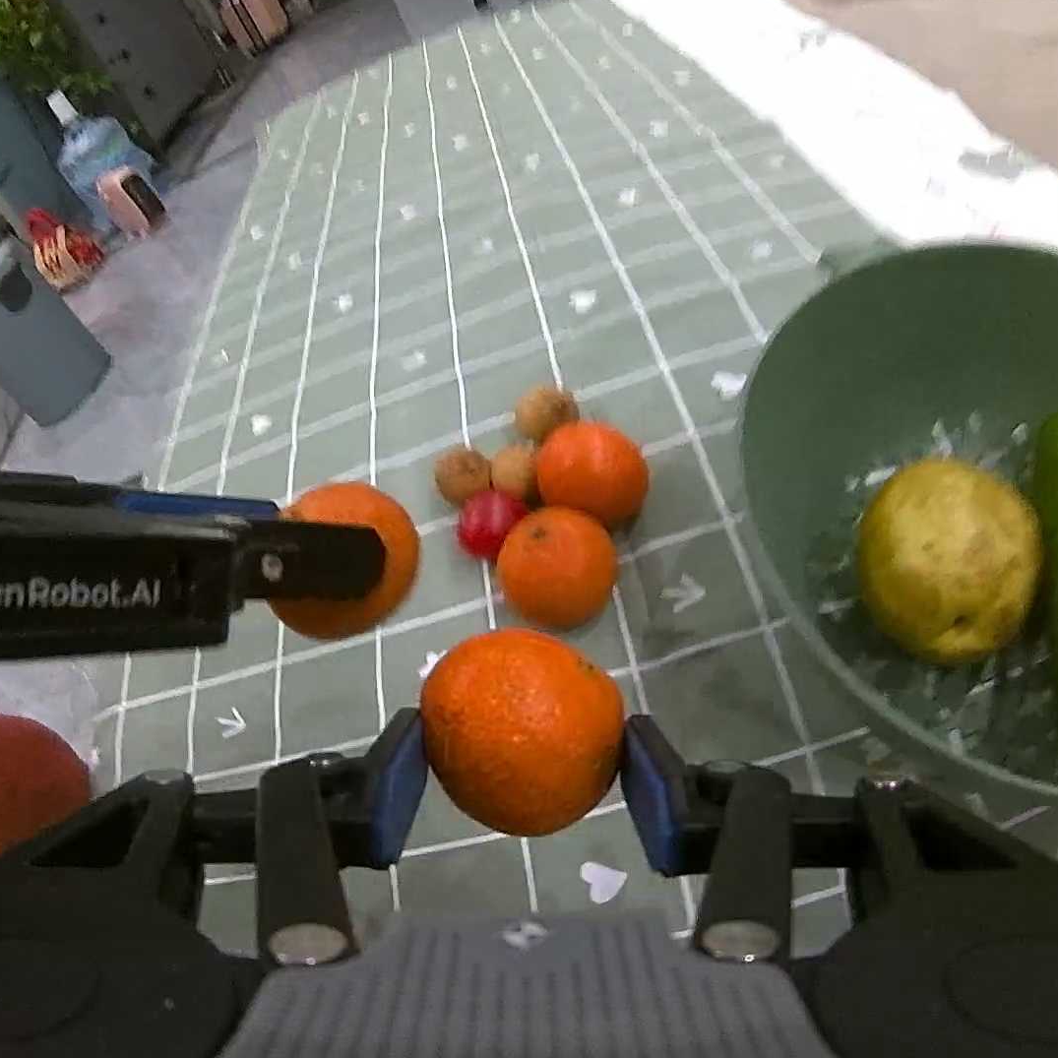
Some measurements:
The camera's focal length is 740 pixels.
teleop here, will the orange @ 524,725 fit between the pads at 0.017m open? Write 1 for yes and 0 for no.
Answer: 0
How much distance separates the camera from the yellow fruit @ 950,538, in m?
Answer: About 0.182m.
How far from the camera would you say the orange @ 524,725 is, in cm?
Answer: About 12.0cm.
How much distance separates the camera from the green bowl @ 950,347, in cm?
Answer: About 23.6cm.
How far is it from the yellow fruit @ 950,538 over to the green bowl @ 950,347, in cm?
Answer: About 10.0cm.
